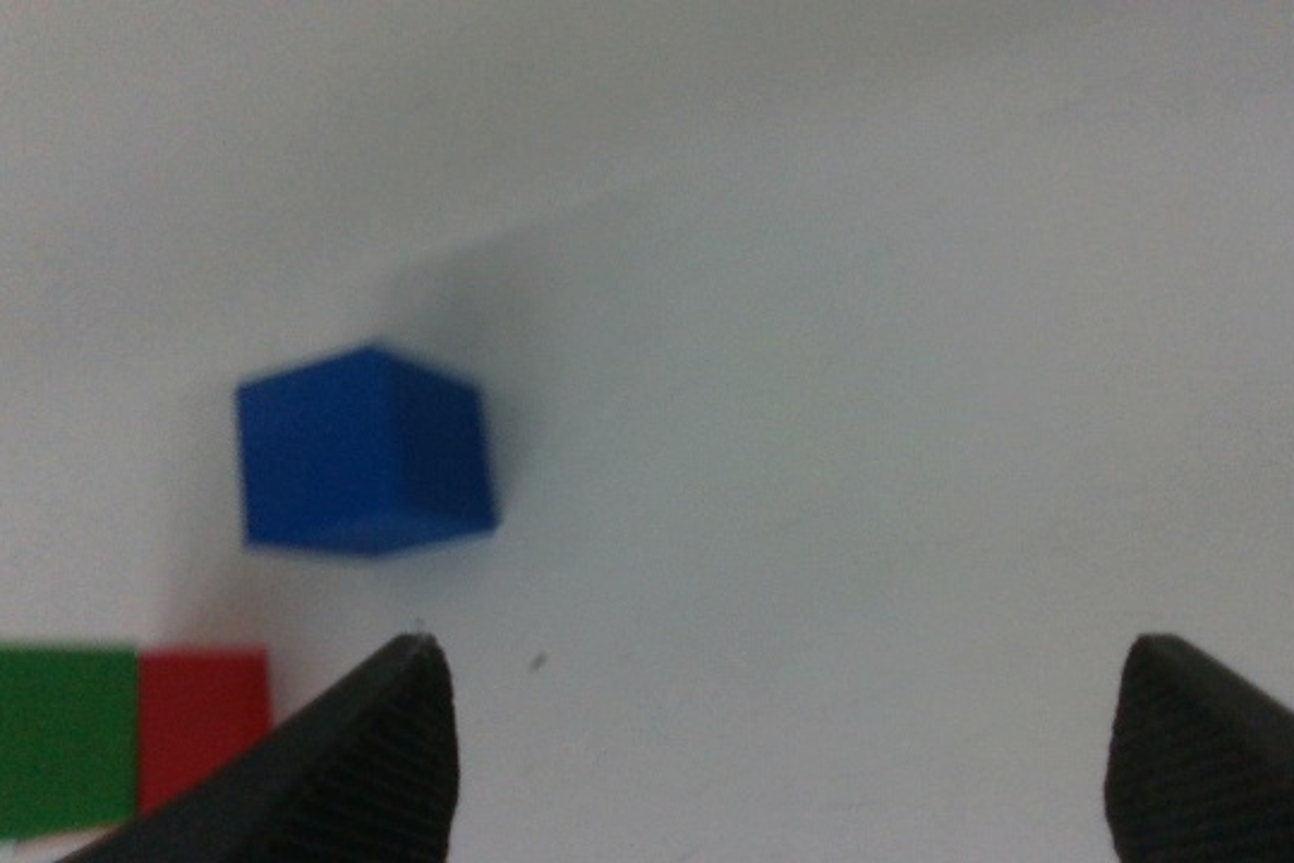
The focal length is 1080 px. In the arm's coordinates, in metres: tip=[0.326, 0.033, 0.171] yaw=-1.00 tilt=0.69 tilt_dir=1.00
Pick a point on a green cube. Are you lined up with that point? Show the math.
Green cube: pixel (41, 734)
Going straight down, the gripper lands at: (970, 731)
Gap right in the picture ≈ -0.208 m
Gap up in the picture ≈ 0.000 m
Picture right, in the arm's axes = (cos(yaw), sin(yaw)) = (cos(-1.00), sin(-1.00)) = (0.540, -0.841)
Picture up, in the arm's axes = (-sin(yaw), cos(yaw)) = (0.841, 0.540)
Move = gap right × picture right + gap up × picture up = -0.208 × (0.540, -0.841) + 0.000 × (0.841, 0.540) = (-0.112, 0.175) m
Target = tip + move = (0.326, 0.033) + (-0.112, 0.175) = (0.214, 0.208) m
Length of the move = √((-0.112)² + 0.175²) = 0.208 m
Lined up (within 0.02 m)? 0.208 ≥ 0.02, so no
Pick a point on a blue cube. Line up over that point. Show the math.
Blue cube: pixel (360, 449)
Going straight down, the gripper lands at: (970, 731)
Gap right in the picture ≈ -0.152 m
Gap up in the picture ≈ 0.075 m
Picture right, in the arm's axes = (cos(yaw), sin(yaw)) = (cos(-1.00), sin(-1.00)) = (0.540, -0.841)
Picture up, in the arm's axes = (-sin(yaw), cos(yaw)) = (0.841, 0.540)
Move = gap right × picture right + gap up × picture up = -0.152 × (0.540, -0.841) + 0.075 × (0.841, 0.540) = (-0.019, 0.168) m
Target = tip + move = (0.326, 0.033) + (-0.019, 0.168) = (0.307, 0.201) m
Length of the move = √((-0.019)² + 0.168²) = 0.169 m
Lined up before moving (within 0.02 m)? 0.169 ≥ 0.02, so no
